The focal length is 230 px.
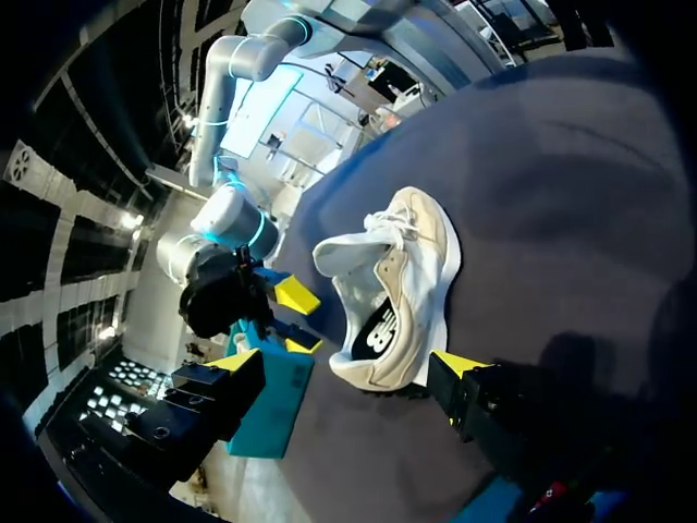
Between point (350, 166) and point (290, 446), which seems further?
point (350, 166)

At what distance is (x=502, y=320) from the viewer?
0.195 metres

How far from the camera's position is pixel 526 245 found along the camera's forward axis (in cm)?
19.5

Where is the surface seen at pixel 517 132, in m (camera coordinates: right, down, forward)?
(0.255, -0.200, 0.226)

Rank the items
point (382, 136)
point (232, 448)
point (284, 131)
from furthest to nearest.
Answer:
point (284, 131), point (382, 136), point (232, 448)

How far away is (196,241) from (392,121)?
2.347 m

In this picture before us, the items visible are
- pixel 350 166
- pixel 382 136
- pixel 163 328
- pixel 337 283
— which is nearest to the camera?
pixel 337 283

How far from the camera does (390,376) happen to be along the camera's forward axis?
20.6 cm

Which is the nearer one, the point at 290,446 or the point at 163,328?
the point at 290,446

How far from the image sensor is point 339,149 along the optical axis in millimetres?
3120

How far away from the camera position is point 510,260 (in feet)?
0.682

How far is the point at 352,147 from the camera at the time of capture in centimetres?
297.7

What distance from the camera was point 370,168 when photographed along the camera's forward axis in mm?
580

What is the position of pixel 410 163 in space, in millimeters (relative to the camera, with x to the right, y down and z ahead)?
(133, -216, 435)

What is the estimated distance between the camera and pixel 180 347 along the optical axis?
5716 mm

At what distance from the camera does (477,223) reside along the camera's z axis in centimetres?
26.0

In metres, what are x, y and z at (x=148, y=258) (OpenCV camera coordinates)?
(-6.151, -0.260, 5.204)

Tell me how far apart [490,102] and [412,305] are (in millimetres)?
401

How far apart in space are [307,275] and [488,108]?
24.14 inches

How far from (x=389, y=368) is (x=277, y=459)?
19.51 inches

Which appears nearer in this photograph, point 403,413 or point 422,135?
point 403,413

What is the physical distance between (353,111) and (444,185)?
3726 millimetres

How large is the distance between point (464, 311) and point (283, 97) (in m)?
2.275
